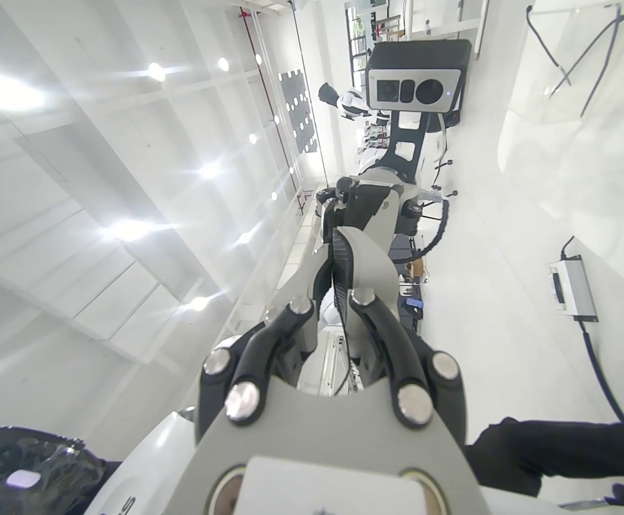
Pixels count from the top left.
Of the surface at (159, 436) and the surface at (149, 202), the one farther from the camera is the surface at (149, 202).
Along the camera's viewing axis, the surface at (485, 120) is 1.66 meters out.
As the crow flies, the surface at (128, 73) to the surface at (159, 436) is 5.59 meters.
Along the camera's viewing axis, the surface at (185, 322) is 4.80 meters out.
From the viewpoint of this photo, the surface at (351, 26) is 5.04 meters away.
